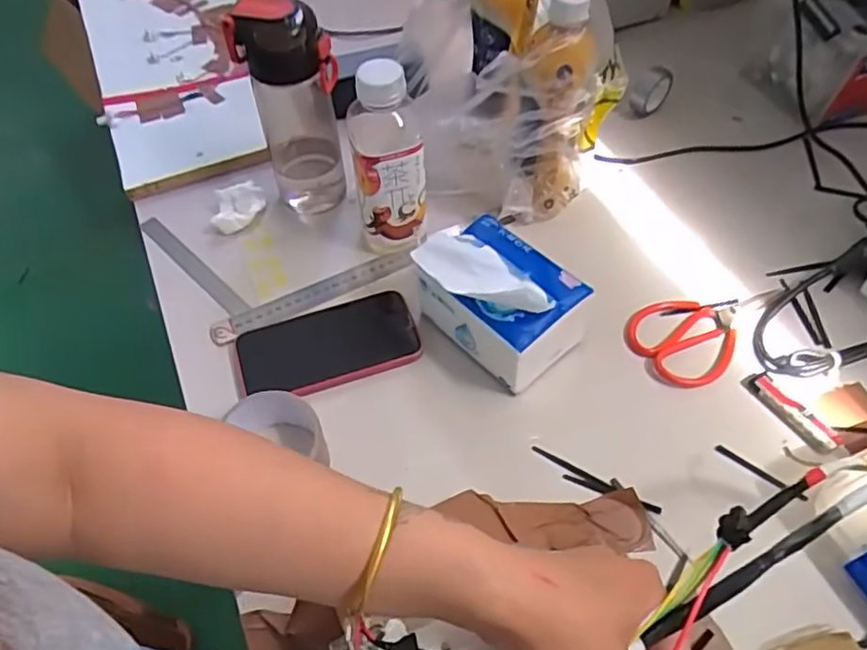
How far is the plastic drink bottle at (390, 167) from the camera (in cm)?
59.5
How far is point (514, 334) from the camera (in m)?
0.508
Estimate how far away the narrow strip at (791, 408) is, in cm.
53.0
